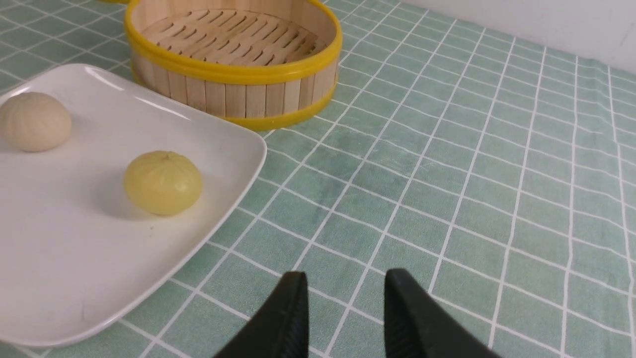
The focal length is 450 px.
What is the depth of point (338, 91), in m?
0.52
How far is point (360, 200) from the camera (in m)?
0.40
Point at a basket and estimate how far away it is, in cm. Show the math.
Pixel: (237, 56)
Endpoints: (131, 65), (337, 65)
Apparent size = 337 - 131 = 206 px
Physical size: about 20.5 cm
Depth = focal length * physical size / apparent size = 450 * 20.5 / 206 = 44.8 cm
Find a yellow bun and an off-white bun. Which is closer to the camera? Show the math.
Yellow bun: pixel (162, 177), depth: about 32.3 cm
Off-white bun: pixel (36, 123), depth: about 35.9 cm
Depths: 32.3 < 35.9
Answer: yellow bun
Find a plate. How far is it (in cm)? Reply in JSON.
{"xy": [91, 252], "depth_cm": 31.5}
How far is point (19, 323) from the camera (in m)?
0.27
